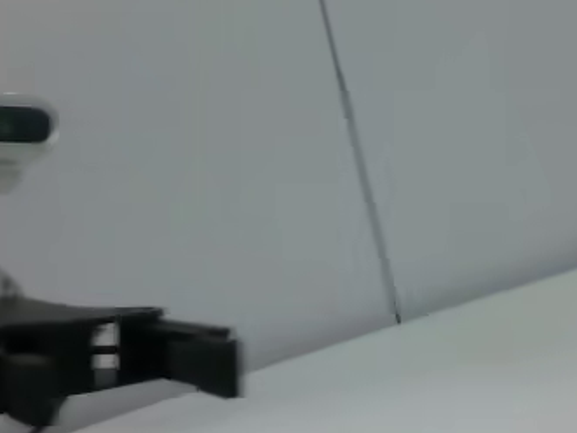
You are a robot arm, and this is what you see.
The surface at (269, 233) has a depth from the camera of 88.7 centimeters.
The camera is separated from the surface at (407, 231) by 92.1 centimeters.
The distance between the lens and the surface at (286, 414) is 76.2 centimeters.
